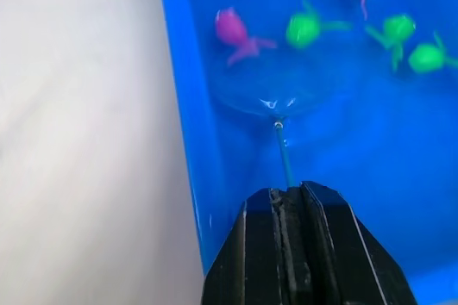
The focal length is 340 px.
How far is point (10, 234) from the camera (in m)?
0.161
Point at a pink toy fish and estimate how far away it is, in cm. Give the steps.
Pixel: (230, 28)
Edges: (237, 14), (252, 56)
Apparent size = √((252 − 237)² + (56 − 14)²) = 45 px
Real size ≈ 2.5 cm
Depth = focal length × real size / apparent size = 340 × 2.5 / 45 = 18.9 cm
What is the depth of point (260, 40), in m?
0.195
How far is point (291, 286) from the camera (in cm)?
6.1
